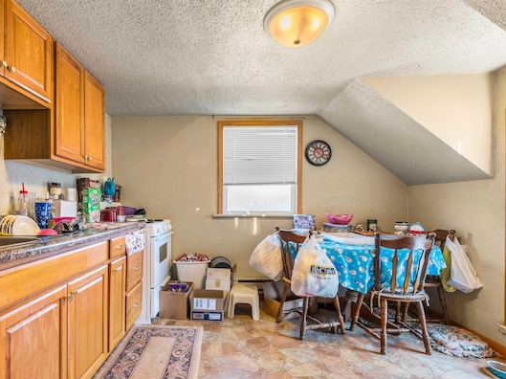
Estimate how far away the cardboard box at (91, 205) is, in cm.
253.5
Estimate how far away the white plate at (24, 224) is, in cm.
159.7
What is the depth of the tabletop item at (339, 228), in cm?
302.3
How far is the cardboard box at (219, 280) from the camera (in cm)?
291.8
